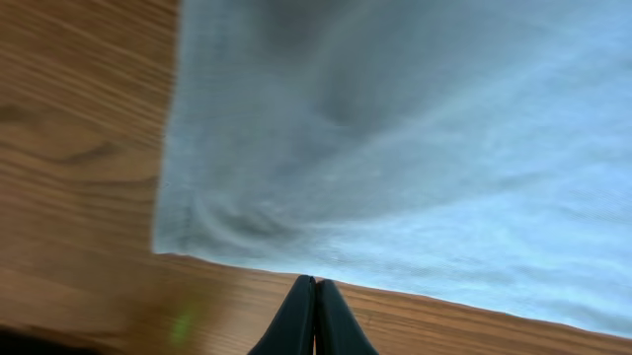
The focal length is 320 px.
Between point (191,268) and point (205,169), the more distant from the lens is point (191,268).
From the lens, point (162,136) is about 0.132 meters away.
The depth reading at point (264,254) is 0.169 meters.
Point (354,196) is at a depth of 0.144 meters.
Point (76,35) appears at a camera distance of 0.111 meters.
